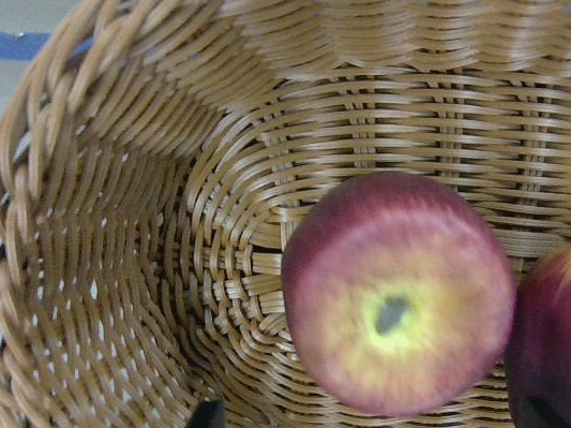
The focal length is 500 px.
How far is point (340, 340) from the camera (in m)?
0.140
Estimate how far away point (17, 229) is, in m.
0.134
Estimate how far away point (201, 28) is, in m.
0.140
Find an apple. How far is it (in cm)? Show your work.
Position in the image: (400, 282)
Edges: (311, 211), (479, 379)
Apparent size = √((479 − 311)² + (379 − 211)²) = 238 px
True size ≈ 7.1 cm
Depth = focal length × true size / apparent size = 500 × 7.1 / 238 = 14.9 cm
